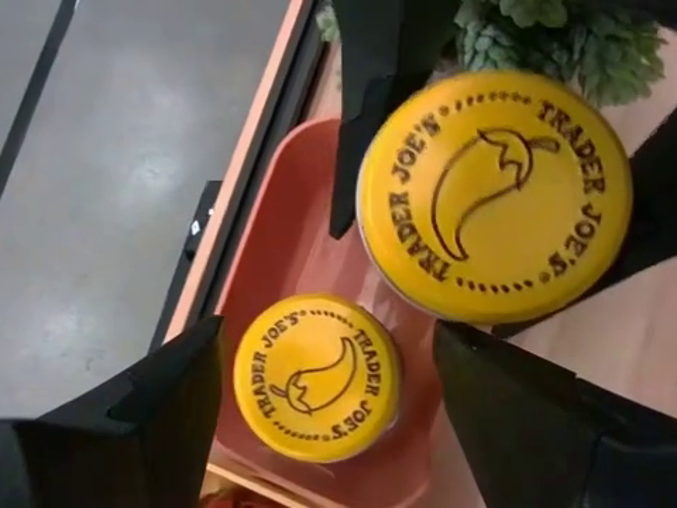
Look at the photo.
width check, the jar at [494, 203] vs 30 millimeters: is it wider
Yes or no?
Yes.
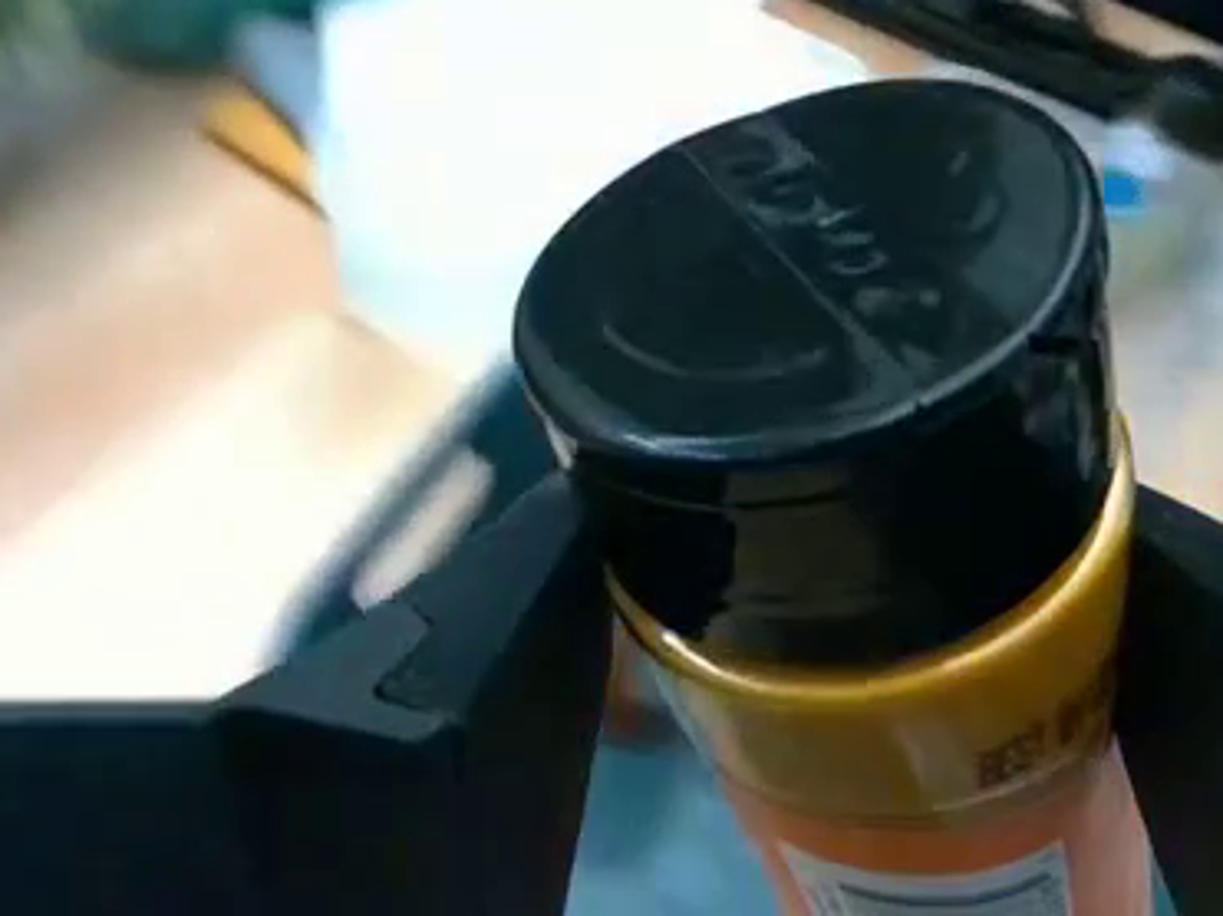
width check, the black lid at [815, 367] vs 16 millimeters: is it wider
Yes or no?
Yes.
